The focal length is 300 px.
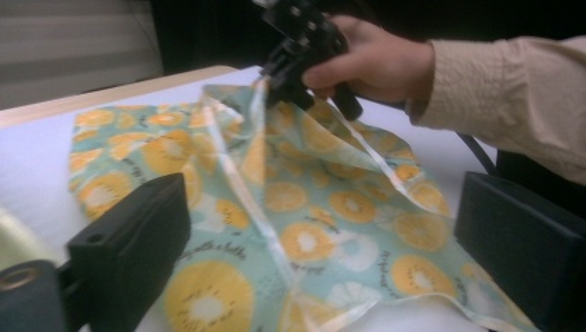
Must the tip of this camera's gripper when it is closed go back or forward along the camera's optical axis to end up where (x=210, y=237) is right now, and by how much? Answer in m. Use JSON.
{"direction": "forward", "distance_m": 0.092}

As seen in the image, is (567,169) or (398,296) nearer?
(398,296)

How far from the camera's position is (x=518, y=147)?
0.938 feet

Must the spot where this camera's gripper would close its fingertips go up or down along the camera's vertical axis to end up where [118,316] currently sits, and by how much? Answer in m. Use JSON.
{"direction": "down", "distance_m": 0.022}

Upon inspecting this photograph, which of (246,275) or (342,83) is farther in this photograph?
(342,83)

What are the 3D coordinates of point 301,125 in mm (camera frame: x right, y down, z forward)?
(9, -41, 302)

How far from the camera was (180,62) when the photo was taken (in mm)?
1585

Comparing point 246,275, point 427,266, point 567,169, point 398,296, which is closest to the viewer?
point 246,275

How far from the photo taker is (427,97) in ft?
0.971

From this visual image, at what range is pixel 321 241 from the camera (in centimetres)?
25.2

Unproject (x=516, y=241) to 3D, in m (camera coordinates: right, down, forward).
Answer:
(0.055, 0.019, 0.073)

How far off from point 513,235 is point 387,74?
0.221 metres

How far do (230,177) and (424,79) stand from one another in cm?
20.0

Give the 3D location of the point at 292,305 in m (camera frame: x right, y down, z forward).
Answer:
(-0.001, 0.087, 0.188)

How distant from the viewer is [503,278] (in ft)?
0.251

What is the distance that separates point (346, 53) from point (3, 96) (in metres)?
1.603

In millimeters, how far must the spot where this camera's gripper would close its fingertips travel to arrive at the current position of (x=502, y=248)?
59

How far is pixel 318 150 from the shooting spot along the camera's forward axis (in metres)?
0.302

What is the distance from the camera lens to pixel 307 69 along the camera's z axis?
0.267 meters

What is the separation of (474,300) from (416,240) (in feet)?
0.203

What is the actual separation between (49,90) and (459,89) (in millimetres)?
1688

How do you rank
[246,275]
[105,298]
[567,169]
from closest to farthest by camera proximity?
[105,298], [246,275], [567,169]

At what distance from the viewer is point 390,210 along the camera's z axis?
29.6 cm

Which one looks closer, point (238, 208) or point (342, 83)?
point (238, 208)

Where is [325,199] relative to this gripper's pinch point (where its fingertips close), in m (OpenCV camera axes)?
(0.022, 0.026, 0.185)

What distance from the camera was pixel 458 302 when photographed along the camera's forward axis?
8.68 inches

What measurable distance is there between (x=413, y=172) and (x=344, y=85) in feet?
0.383
